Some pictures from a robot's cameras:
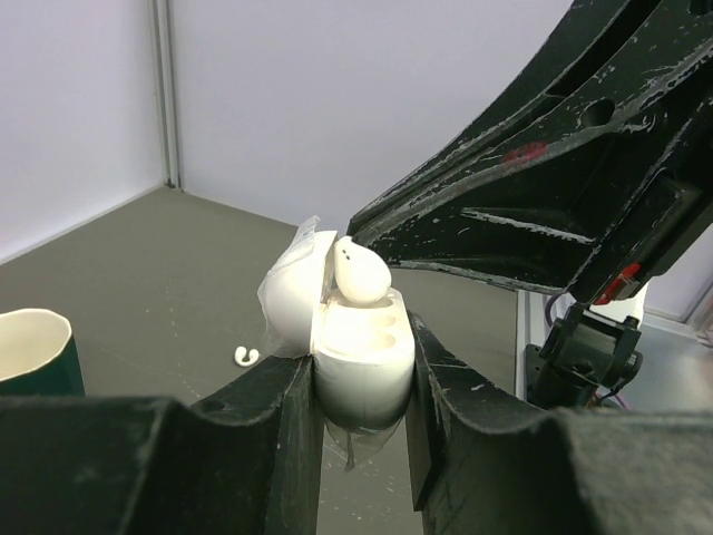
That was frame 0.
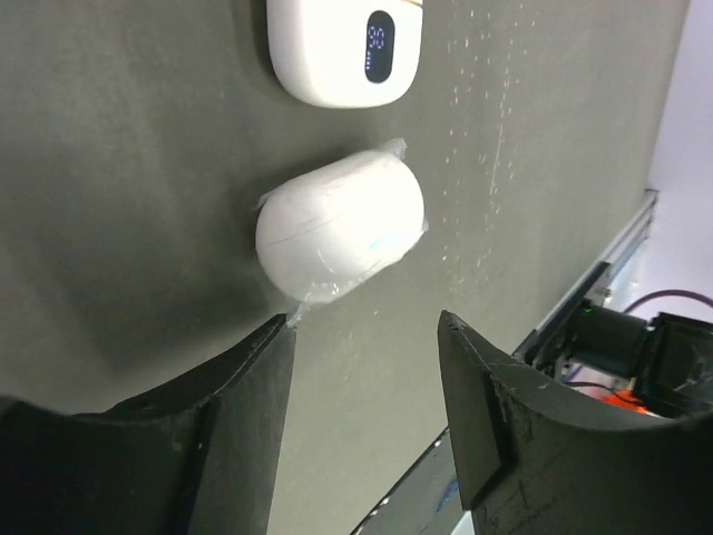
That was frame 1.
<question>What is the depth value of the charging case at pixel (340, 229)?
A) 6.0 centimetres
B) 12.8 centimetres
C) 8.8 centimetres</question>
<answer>B</answer>
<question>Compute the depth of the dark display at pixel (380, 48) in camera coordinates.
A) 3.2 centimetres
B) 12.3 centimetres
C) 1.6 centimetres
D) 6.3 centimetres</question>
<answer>B</answer>
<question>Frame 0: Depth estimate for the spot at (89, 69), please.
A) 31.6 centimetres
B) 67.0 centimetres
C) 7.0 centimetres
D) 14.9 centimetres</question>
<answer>B</answer>
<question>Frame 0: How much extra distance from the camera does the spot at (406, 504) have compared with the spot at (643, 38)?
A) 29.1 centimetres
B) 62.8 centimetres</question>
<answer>A</answer>
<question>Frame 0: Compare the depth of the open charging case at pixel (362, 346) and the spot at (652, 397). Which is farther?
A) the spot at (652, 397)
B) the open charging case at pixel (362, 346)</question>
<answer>A</answer>
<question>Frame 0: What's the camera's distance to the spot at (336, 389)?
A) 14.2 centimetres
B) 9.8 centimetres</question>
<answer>B</answer>
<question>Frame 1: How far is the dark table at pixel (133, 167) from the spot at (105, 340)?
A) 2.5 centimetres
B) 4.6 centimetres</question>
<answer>B</answer>
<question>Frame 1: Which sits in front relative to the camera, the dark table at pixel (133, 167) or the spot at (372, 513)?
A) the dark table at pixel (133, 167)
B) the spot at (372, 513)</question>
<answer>A</answer>
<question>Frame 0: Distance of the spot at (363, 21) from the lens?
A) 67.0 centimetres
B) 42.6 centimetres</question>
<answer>A</answer>
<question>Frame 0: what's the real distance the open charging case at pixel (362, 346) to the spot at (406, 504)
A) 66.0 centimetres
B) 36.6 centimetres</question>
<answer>B</answer>
